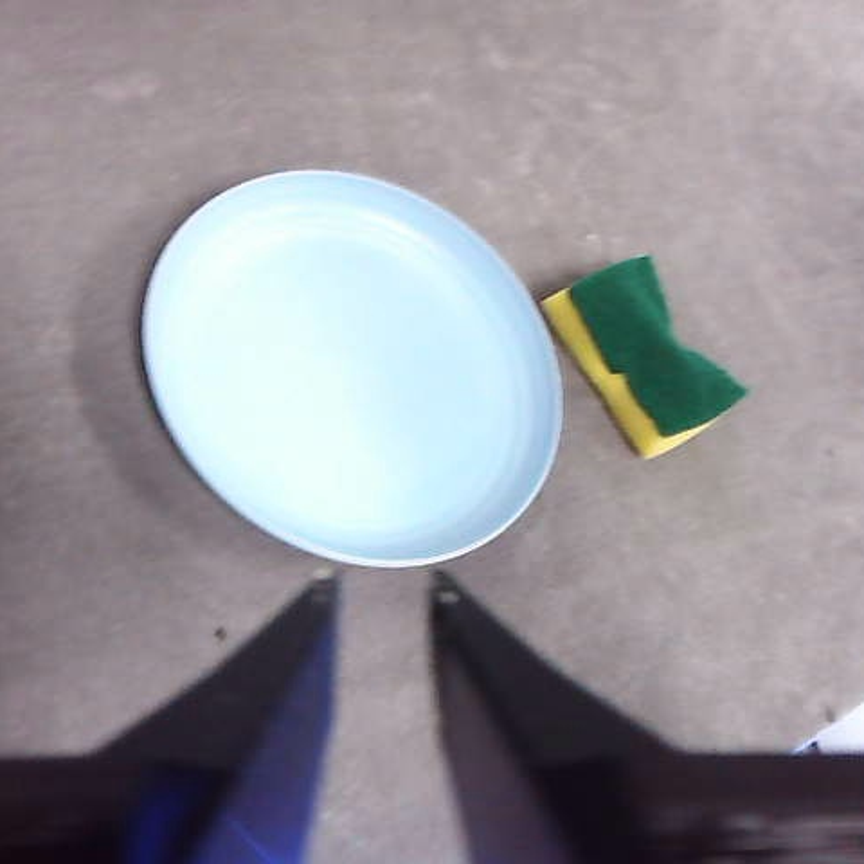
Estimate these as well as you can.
How far ahead of the fingertips, in the direction they point, is the plate near (353,369)? Round it. Reply in plain English.
It's 0.27 meters.
Left/right offset of the sponge near (661,387) with respect to the end effector? Round it. Reply in plain English.
0.15 meters right, approximately.
Quick check: fingertips to the sponge near (661,387), along the approach axis, how far? Round it. Reply in plain English.
Roughly 0.32 meters.
Does the plate near (353,369) appear on the left or right relative to the tool tip? Reply in plain English.
Left for the plate near (353,369).
